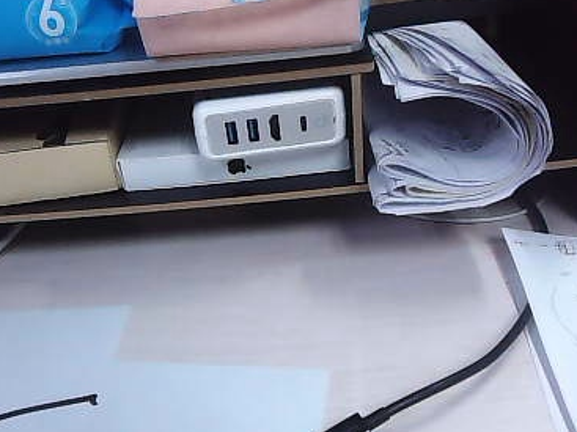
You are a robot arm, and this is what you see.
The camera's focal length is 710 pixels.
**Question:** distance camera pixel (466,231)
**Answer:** 0.411 m

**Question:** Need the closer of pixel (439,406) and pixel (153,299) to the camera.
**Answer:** pixel (439,406)

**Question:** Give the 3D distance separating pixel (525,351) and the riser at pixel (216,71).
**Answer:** 0.196 m

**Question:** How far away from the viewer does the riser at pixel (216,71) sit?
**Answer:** 0.356 m

